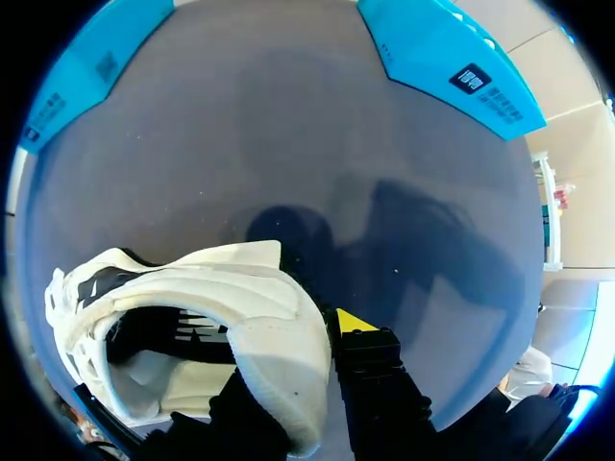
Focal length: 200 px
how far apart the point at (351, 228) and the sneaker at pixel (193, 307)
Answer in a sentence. The straight-line distance between the point at (351, 228) and the sneaker at pixel (193, 307) is 13.8 cm.
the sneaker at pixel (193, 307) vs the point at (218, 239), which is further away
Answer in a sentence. Between the sneaker at pixel (193, 307) and the point at (218, 239), the greater distance from the camera belongs to the point at (218, 239).
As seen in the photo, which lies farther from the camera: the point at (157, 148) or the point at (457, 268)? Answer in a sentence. Of the point at (157, 148) and the point at (457, 268), the one with the larger depth is the point at (457, 268).
